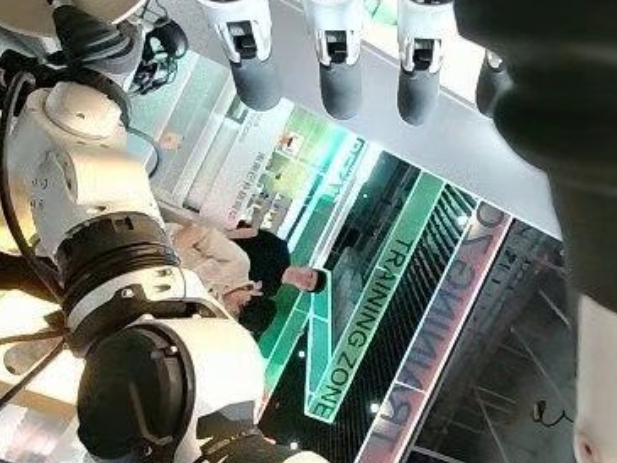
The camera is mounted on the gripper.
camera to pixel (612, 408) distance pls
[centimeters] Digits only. 7.8
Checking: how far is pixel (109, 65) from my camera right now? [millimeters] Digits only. 409
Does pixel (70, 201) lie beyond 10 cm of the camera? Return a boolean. true
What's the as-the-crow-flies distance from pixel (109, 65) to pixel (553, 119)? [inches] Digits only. 15.8
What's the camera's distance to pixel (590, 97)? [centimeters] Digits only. 5.8
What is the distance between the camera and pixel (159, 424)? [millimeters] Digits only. 304
